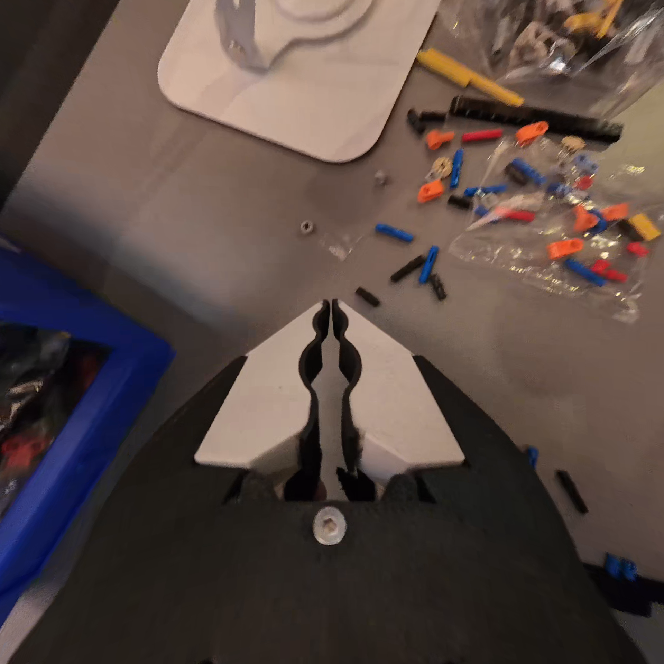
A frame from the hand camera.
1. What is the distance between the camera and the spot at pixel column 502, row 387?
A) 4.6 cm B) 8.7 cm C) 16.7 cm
C
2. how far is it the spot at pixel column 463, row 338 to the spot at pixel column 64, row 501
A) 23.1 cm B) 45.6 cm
A
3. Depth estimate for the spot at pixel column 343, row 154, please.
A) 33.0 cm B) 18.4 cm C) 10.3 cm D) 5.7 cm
B
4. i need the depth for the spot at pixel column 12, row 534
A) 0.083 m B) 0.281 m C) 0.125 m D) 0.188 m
C
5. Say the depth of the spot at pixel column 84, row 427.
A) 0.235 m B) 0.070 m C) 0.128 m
C
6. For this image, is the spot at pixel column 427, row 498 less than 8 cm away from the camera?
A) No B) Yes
B
